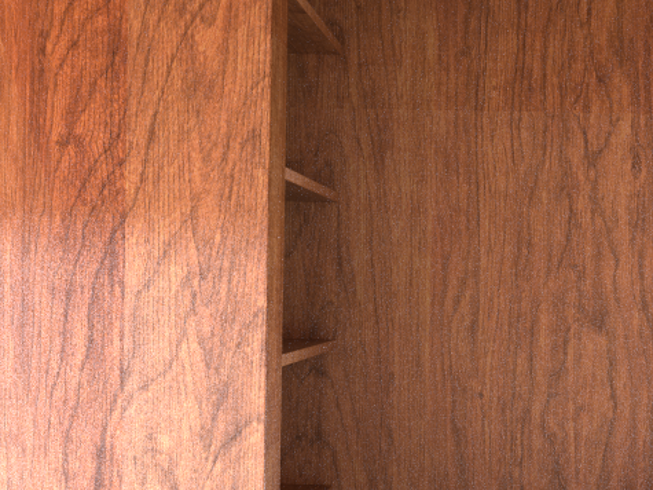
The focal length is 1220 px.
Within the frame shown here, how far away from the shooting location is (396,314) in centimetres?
315

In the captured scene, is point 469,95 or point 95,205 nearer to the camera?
point 95,205

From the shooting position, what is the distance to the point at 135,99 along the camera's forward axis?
240cm

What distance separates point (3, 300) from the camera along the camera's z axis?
95.6 inches

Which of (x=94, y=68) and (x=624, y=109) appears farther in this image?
(x=624, y=109)

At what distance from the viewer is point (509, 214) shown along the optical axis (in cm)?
311

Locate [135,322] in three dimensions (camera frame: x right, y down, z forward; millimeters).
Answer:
(-361, 150, 2384)

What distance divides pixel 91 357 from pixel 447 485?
111 centimetres

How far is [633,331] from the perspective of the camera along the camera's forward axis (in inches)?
120

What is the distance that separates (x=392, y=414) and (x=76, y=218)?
1.09 metres

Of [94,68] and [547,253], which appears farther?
[547,253]

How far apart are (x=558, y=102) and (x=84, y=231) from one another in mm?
1301

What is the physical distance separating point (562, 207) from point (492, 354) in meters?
0.42

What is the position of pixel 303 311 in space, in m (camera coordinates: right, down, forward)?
(-0.06, 0.17, 3.19)

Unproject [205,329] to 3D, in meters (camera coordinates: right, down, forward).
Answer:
(-0.23, 0.16, 2.36)

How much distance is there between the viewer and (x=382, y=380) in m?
3.15

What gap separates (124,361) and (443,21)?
130 cm

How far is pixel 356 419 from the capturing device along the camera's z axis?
10.4ft

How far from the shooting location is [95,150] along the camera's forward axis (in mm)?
2408

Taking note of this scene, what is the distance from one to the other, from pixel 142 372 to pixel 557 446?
1.20 m

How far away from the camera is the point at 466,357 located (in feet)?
10.2
